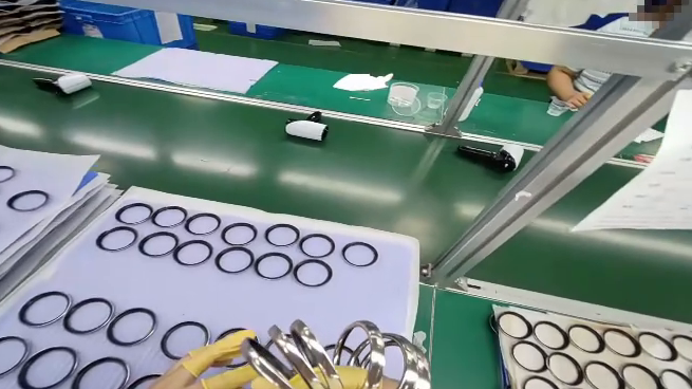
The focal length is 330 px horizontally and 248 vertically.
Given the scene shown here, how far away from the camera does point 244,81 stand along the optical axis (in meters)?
1.196

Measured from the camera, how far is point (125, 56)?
1.614m

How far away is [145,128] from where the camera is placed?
1514 mm

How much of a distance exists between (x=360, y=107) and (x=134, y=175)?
116.6 centimetres

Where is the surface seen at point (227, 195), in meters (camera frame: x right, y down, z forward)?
(-0.549, 0.009, 1.517)

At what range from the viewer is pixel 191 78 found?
115.5 centimetres

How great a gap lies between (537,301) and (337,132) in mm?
733

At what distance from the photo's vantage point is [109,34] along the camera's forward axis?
1496mm

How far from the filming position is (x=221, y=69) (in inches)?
48.24

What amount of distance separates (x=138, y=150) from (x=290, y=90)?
0.874 metres

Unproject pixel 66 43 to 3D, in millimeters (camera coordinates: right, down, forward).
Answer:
(-1258, -902, 1422)

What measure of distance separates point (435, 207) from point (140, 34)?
1740 millimetres

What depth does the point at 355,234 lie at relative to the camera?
0.545m

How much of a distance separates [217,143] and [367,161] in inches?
30.78

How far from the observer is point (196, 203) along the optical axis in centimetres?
56.2

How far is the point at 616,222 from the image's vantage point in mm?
306

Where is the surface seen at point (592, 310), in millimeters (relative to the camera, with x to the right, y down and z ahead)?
(454, 284, 648)
